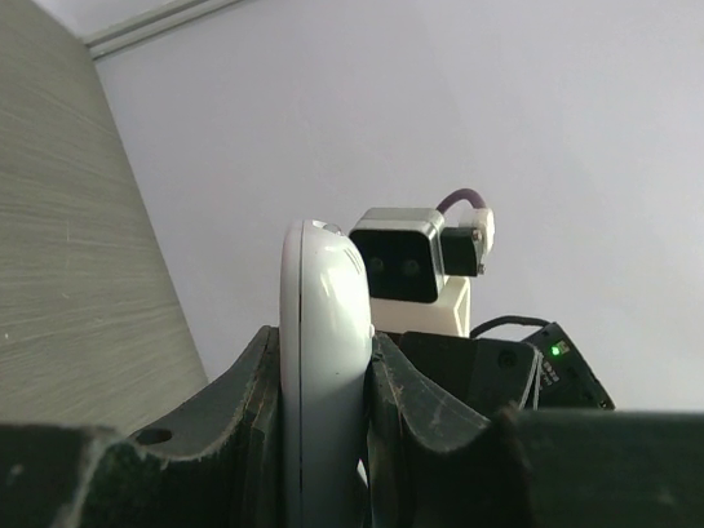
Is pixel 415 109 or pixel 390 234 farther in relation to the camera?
pixel 415 109

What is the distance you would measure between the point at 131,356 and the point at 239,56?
499 mm

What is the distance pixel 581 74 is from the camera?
0.78 m

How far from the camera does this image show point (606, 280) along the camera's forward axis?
762 mm

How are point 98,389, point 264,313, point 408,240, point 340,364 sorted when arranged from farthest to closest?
point 264,313 → point 98,389 → point 408,240 → point 340,364

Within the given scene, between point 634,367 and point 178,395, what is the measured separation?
649mm

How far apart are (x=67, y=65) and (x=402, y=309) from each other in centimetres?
63.2

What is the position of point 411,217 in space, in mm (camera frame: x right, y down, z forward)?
(28, -22, 241)

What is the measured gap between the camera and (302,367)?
9.8cm

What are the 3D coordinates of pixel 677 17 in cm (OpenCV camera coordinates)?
(49.2, -37.3, 78.5)

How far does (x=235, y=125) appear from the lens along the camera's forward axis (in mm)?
781

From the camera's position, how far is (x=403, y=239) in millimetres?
236

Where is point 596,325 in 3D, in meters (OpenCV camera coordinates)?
(0.363, 0.092, 0.759)

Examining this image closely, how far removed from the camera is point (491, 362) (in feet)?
0.67

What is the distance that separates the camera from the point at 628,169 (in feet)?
2.53

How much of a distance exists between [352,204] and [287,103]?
0.608 feet

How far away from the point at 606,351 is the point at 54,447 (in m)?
0.83

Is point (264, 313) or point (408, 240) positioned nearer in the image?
point (408, 240)

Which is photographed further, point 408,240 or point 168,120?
point 168,120

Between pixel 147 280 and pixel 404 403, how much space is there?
62.6 centimetres

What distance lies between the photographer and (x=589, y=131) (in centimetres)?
77.5

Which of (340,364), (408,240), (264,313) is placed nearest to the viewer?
(340,364)

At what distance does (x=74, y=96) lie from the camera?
63.7 centimetres
